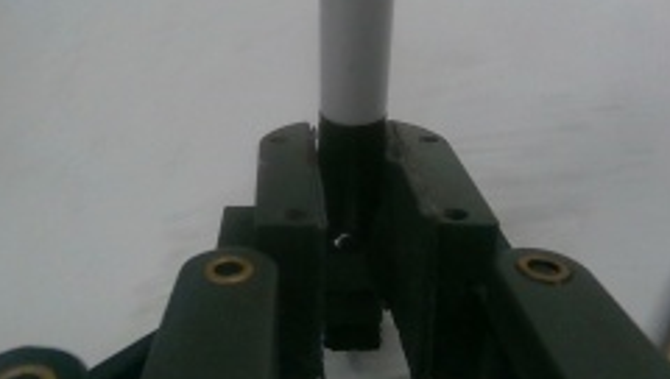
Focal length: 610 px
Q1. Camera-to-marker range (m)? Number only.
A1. 0.081

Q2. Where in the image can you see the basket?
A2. not visible

